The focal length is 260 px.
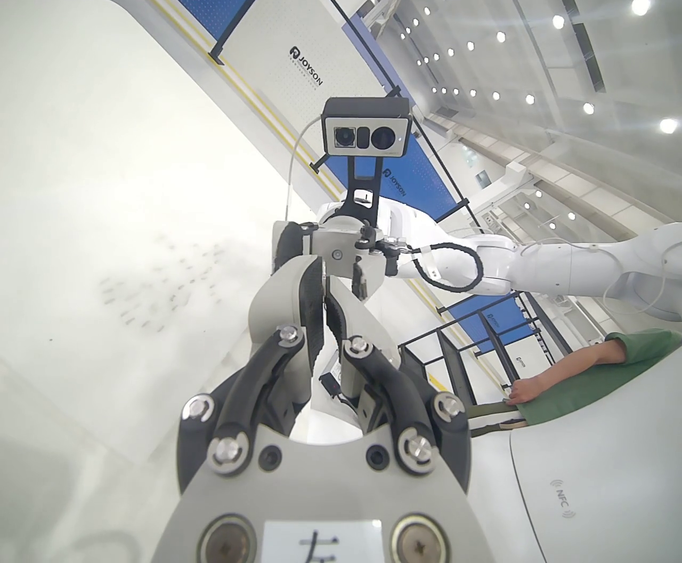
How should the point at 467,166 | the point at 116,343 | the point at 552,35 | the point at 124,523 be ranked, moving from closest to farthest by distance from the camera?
the point at 124,523, the point at 116,343, the point at 552,35, the point at 467,166

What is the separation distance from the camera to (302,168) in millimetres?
2777

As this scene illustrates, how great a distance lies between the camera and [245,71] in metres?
2.36

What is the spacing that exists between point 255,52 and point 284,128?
69.1cm

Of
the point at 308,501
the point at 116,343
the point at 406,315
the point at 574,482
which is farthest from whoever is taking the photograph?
the point at 406,315

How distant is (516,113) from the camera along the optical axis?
5.54m

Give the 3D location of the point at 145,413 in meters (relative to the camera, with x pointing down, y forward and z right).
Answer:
(0.096, 0.177, -0.136)

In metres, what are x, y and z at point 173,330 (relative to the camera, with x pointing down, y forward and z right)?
(0.043, 0.222, -0.140)

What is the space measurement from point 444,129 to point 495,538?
812.4 cm

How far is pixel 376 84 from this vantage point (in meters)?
2.37

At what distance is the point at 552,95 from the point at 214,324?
6.96 metres

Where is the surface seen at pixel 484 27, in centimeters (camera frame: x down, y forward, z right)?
(-495.6, 450.3, 298.0)

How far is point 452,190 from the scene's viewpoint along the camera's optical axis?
324.3 centimetres

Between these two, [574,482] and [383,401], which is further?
[574,482]

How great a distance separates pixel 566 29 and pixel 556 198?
126.64 inches

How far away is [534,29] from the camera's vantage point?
12.374 ft

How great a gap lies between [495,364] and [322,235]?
505.9cm

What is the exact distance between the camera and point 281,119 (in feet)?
8.65

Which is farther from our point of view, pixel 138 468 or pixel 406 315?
pixel 406 315

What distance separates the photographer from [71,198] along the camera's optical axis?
0.658 ft

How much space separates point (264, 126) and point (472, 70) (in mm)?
5998

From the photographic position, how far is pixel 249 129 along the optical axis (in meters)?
2.19

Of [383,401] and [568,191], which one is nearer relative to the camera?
[383,401]
